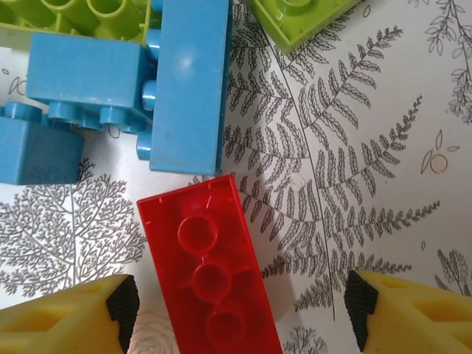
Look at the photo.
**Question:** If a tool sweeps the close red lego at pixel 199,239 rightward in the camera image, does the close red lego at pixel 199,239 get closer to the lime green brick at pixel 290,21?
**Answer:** yes

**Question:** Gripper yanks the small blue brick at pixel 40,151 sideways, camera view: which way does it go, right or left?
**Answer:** right

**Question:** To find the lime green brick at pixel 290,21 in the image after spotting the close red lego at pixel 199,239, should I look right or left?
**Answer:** right

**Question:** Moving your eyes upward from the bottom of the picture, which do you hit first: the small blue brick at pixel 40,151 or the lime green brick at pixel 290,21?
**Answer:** the small blue brick

